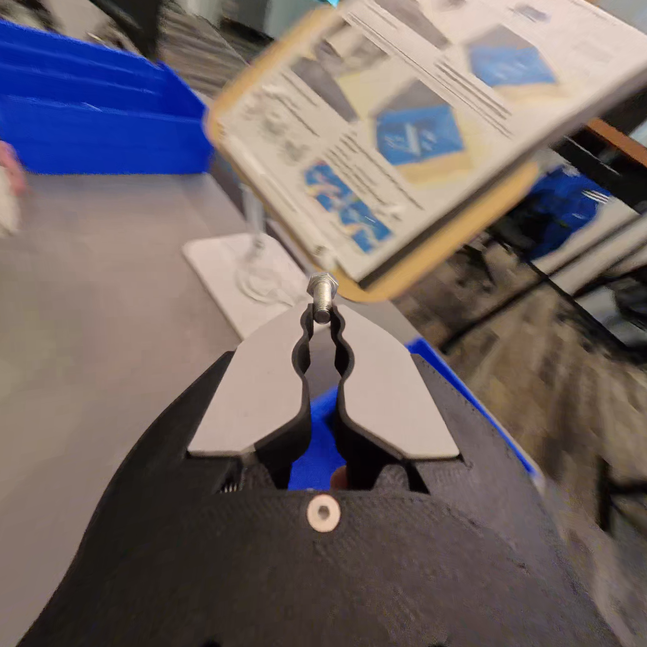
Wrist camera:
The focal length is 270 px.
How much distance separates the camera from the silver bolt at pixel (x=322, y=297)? Approximately 14.0 cm.
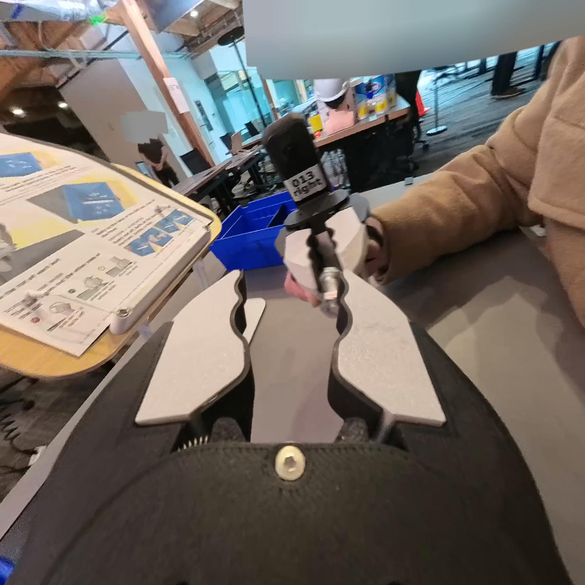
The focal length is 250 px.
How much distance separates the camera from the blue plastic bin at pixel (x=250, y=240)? Approximately 54.3 cm.
